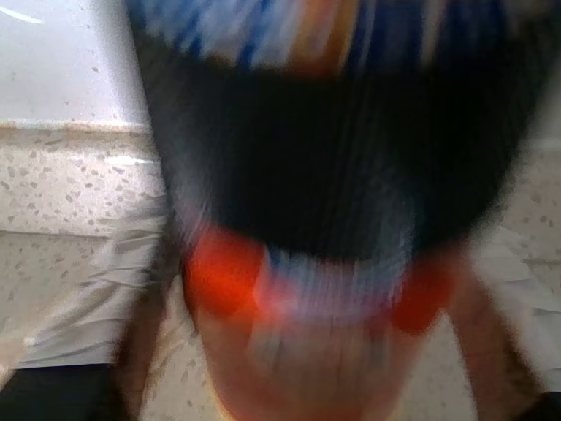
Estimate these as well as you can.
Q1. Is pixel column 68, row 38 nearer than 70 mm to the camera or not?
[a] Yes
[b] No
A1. [b]

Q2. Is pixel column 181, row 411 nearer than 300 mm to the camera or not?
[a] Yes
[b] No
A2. [a]

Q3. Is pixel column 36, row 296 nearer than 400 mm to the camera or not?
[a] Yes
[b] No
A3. [a]

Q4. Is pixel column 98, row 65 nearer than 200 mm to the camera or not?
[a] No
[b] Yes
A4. [b]

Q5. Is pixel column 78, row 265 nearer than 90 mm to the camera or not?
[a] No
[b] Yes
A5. [a]

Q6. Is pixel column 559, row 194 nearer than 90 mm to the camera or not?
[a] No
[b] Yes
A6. [a]

